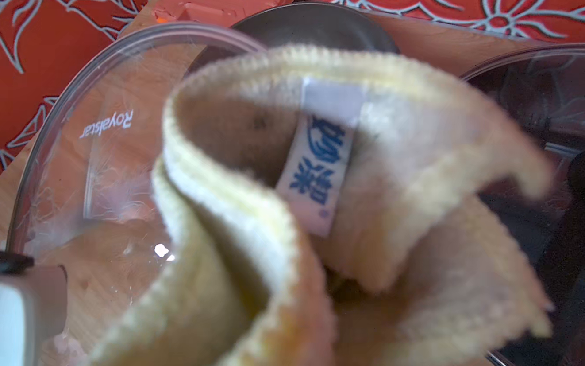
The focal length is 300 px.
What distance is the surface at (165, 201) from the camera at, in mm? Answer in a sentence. In camera coordinates, the surface at (165, 201) has a depth of 69 mm.
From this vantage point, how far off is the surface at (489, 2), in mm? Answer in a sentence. The range from the camera to the surface at (489, 2) is 441 mm.
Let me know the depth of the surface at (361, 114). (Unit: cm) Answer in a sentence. The surface at (361, 114) has a depth from the camera of 7.4 cm.
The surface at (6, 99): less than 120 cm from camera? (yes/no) yes
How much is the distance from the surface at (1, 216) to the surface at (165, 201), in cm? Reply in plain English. Straight-line distance, the surface at (1, 216) to the surface at (165, 201): 67.9 cm.
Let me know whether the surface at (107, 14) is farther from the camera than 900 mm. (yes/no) no
